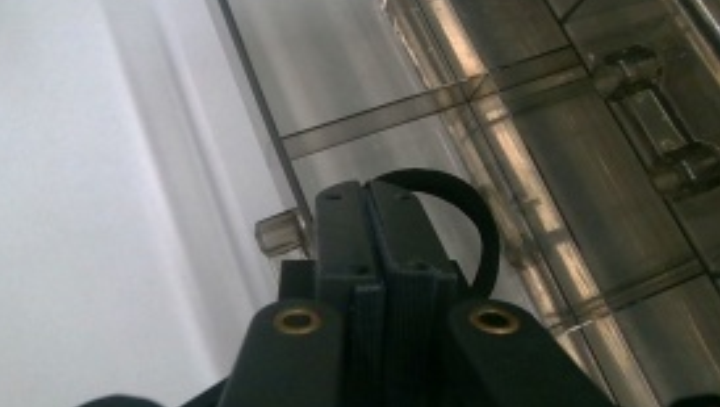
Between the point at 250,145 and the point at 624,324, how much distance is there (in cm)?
12.7

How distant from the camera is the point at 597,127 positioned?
0.149m

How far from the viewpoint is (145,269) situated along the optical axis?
0.175m

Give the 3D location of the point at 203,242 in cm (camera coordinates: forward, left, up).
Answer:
(18.2, 5.1, -1.3)

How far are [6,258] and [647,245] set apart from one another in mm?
180

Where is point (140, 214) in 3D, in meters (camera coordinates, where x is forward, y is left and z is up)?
(0.180, 0.071, -0.003)

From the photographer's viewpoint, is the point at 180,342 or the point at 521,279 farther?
the point at 521,279

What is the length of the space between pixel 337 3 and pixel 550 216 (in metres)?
0.116

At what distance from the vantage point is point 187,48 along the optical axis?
0.203 meters

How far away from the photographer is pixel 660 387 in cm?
15.9

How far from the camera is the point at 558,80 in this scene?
158mm

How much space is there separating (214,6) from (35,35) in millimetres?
64

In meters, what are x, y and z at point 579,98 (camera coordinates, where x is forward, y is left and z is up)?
(0.153, -0.057, 0.027)

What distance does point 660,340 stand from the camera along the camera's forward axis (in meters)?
0.154

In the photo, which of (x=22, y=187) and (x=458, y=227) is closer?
(x=22, y=187)

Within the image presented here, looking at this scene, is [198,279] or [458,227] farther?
[458,227]

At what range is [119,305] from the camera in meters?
0.169

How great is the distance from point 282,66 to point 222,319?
94mm

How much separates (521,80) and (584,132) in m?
0.026

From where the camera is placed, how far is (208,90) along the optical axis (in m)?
0.200

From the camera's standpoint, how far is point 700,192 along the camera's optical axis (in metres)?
0.126
